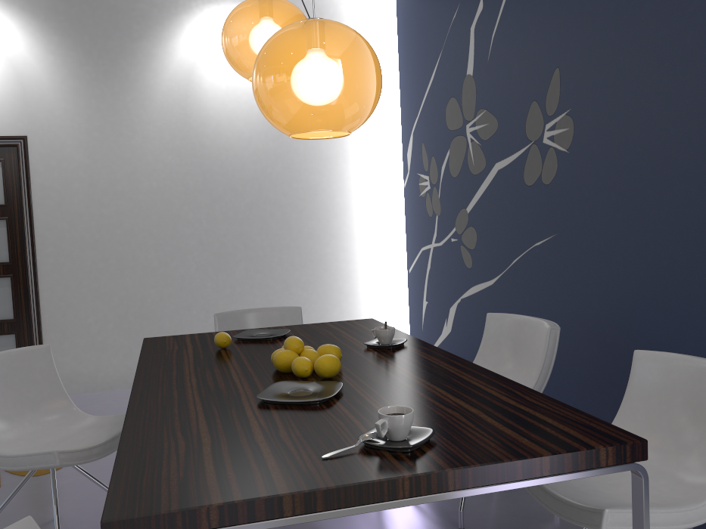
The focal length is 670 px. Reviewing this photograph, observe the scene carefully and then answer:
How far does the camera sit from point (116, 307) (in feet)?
17.7

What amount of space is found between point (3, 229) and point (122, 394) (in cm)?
159

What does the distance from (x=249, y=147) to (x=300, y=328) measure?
9.19 ft

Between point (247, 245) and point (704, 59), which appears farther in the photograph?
point (247, 245)

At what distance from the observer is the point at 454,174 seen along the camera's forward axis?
15.3ft

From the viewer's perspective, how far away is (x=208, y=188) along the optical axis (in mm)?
5548

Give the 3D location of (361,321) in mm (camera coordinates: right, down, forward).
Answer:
(41, 284, 3340)

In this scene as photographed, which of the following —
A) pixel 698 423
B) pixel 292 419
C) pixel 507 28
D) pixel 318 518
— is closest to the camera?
pixel 318 518

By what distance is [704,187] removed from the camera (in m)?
2.52

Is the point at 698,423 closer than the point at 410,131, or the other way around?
the point at 698,423

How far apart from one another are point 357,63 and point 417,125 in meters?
3.66

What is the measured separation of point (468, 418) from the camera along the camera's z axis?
1.68 metres

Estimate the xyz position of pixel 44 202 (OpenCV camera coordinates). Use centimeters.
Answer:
(-242, -48, 522)

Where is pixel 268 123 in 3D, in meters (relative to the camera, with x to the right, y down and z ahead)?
(-0.72, -1.19, 5.65)

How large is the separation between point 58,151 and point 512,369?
3.96 meters

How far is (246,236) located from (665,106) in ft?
12.1

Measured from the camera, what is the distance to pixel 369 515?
2.93 meters

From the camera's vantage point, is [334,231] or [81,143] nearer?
[81,143]

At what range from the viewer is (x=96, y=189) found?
5319mm

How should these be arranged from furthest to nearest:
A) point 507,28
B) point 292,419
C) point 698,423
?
point 507,28 → point 698,423 → point 292,419

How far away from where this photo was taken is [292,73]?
1.68 m

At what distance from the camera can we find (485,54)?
4119mm

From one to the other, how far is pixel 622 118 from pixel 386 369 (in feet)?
5.26
